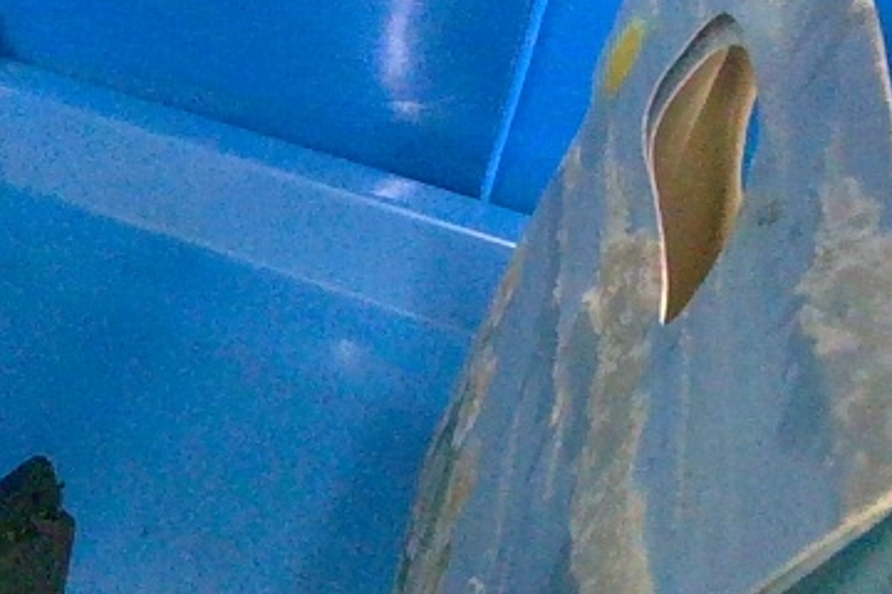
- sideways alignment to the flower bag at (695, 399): Right 0.018 m
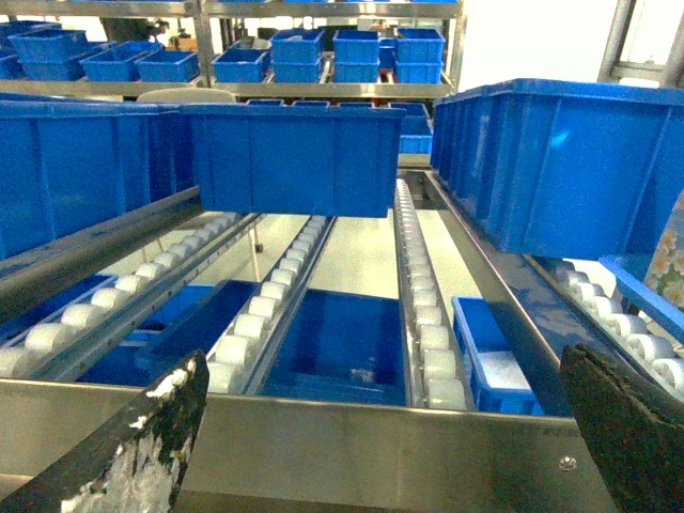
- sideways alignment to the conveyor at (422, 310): Right 0.052 m
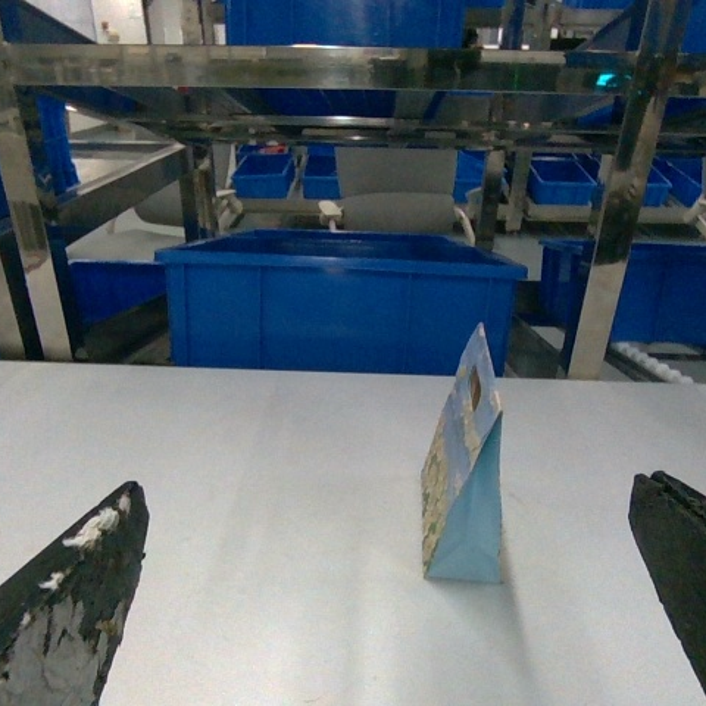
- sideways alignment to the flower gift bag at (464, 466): Right 0.071 m
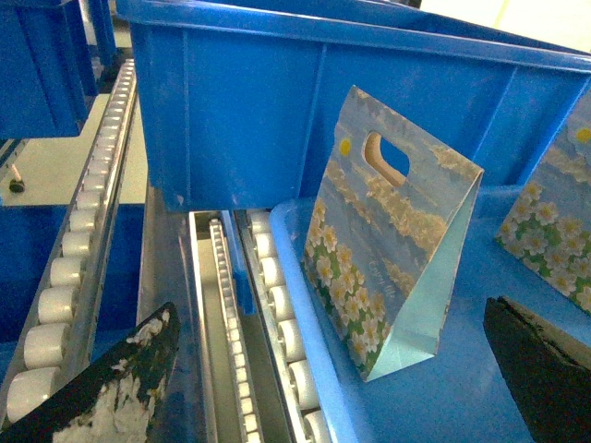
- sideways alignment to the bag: Right 0.039 m
